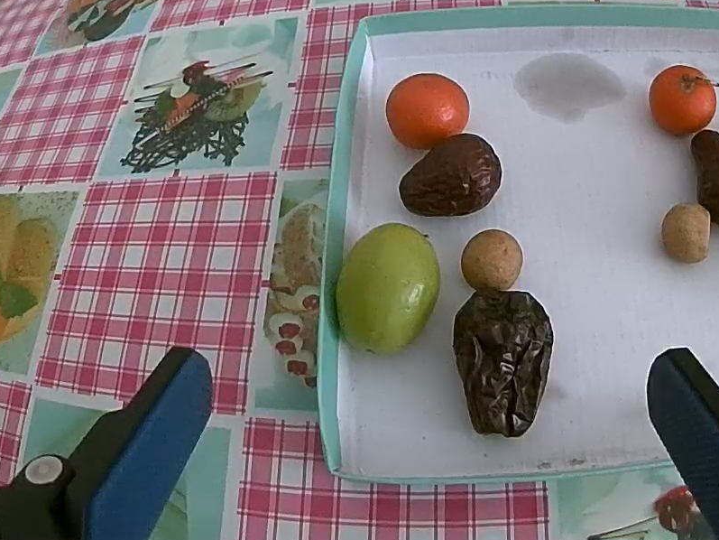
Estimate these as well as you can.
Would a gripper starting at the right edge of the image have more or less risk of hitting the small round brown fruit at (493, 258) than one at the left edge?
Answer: more
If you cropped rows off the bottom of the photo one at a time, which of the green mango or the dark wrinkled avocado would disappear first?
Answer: the green mango
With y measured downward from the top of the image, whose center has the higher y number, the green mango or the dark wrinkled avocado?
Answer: the green mango
